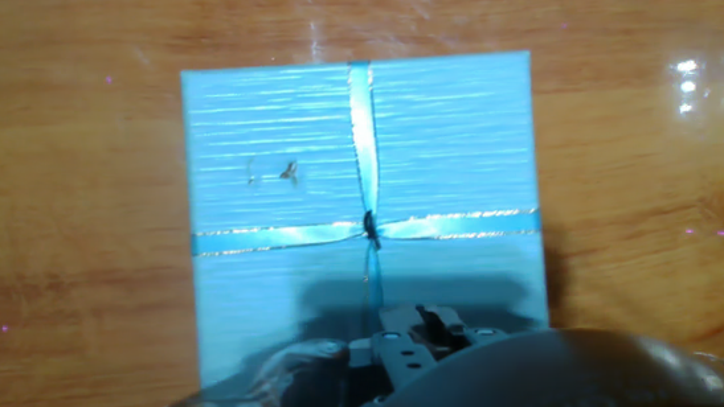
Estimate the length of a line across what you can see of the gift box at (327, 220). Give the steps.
Physical span ≈ 14.7 cm
Endpoints: (192, 229), (538, 208)
Span in pixels = √((538 - 192)² + (229 - 208)²) = 347 px
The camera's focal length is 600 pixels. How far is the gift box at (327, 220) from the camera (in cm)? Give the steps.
Distance = focal length × physical span / span in pixels = 600 × 14.7 / 347 = 25.4 cm
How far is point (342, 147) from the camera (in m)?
0.26
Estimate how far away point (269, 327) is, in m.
0.26
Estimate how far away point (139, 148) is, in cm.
33.6
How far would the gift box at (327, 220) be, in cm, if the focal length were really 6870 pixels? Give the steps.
Distance = focal length × physical span / span in pixels = 6870 × 14.7 / 347 = 291.0 cm
